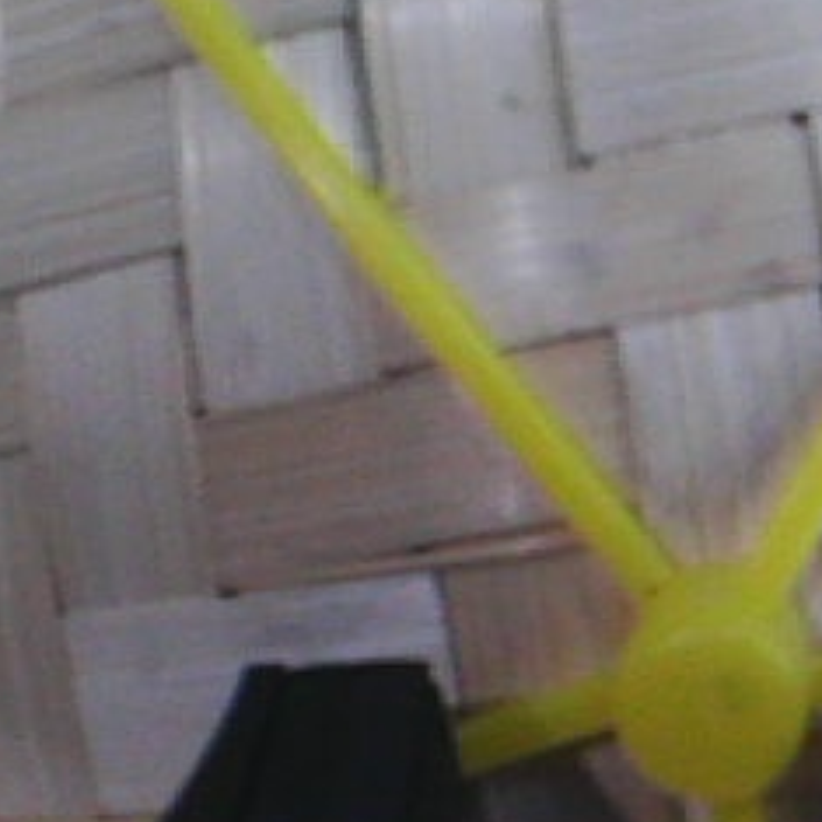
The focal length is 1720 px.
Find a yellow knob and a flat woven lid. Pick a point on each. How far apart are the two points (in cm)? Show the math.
Yellow knob: at (718, 680), depth ≈ 12.2 cm
Flat woven lid: at (732, 159), depth ≈ 13.4 cm
Offset in the image plane ≈ 3.8 cm
Depth offset = 13.4 − 12.2 = 1.2 cm
Straight-line distance = √(offset in the image plane² + depth offset²) = √(3.8² + 1.2²) = 4.0 cm
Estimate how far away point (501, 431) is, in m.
0.14
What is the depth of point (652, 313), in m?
0.13
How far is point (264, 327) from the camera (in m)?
0.14
